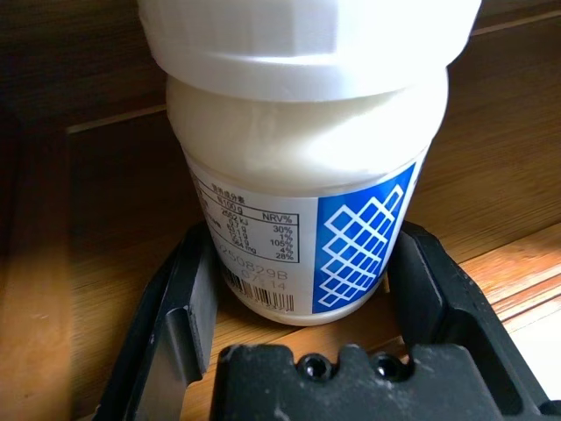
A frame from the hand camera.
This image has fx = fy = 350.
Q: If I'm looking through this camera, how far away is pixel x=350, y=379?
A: Roughly 0.056 m.
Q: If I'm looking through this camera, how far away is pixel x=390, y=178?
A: Roughly 0.064 m.
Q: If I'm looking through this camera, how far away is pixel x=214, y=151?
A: Roughly 0.061 m.
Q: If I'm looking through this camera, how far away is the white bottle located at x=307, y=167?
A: Roughly 0.058 m.
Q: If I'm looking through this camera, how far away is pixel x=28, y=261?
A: Roughly 0.122 m.
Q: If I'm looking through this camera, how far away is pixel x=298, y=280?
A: Roughly 0.081 m.
